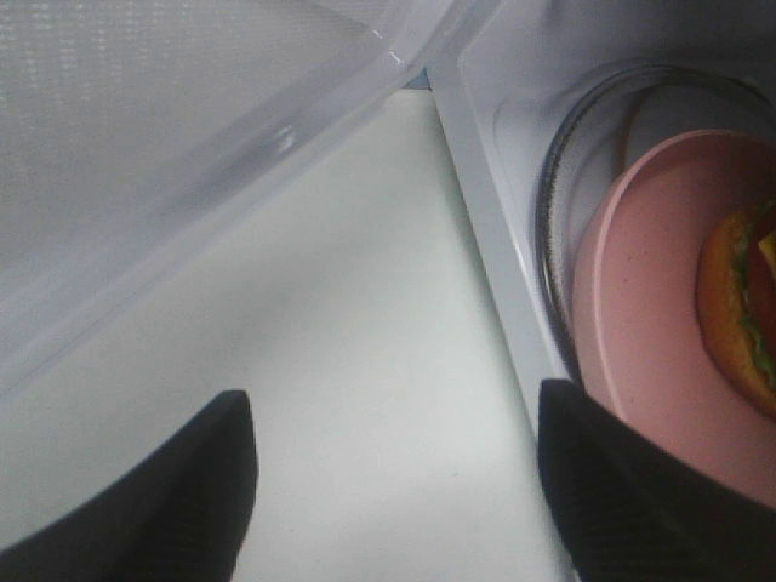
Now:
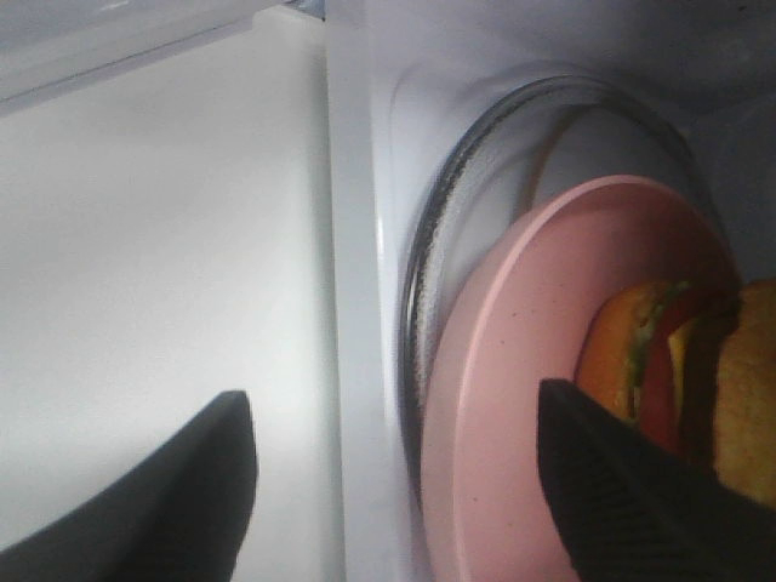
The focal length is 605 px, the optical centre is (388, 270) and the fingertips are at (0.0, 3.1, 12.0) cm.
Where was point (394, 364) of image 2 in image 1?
[543, 310]
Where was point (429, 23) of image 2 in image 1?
[508, 67]
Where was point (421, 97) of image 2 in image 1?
[515, 120]
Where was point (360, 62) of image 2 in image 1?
[465, 110]
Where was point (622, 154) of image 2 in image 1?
[691, 115]
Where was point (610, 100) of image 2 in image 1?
[670, 76]
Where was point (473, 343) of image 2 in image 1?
[595, 288]
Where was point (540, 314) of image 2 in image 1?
[652, 253]
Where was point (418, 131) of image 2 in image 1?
[519, 144]
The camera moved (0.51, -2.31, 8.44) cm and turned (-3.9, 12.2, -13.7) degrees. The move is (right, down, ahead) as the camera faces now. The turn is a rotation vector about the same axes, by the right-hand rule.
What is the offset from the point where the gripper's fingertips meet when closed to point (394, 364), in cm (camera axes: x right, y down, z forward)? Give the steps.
Same point in image 1: (543, 310)
Lens distortion: small
Corrected for the turn = (543, 310) rotated by (3.9, -12.2, 13.7) degrees = (403, 288)
Disparity in y = 288 - 364 = -76 px
Pixels from centre = 288 - 270 = 18 px
Depth = (focal length × move down - pixels from centre × move ahead) / disparity = (605 × (-2.31) - 18 × 8.44) / (-76) = (-1397.55 - 151.92) / (-76) = -1549.47 / (-76) = 20.4 cm
Right of the camera = (x - centre x) × depth / focal length = (394 - 388) × 20.4 / 605 = 0.2 cm
Down from the camera = (y - centre y) × depth / focal length = (364 - 270) × 20.4 / 605 = 3.2 cm
From the fingertips = (right, down, depth) - fingertips = (0.2, 3.2, 20.4) - (0.0, 3.1, 12.0) = (0.2, 0.1, 8.4) cm
Would closing now pinch that exact spot? no
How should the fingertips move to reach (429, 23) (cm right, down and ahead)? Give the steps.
Same point in image 1: (508, 67)
Lens distortion: small, but the shift is too small to rely on once the turn is undone
Depth ≈ 23.2 cm
Right of the camera = (x - centre x) × depth / focal length = (429 - 388) × 23.2 / 605 = 1.6 cm
Down from the camera = (y - centre y) × depth / focal length = (23 - 270) × 23.2 / 605 = -9.5 cm
From the fingertips = (right, down, depth) - fingertips = (1.6, -9.5, 23.2) - (0.0, 3.1, 12.0) = (1.6, -12.6, 11.2) cm
Would closing now pinch that exact spot? no
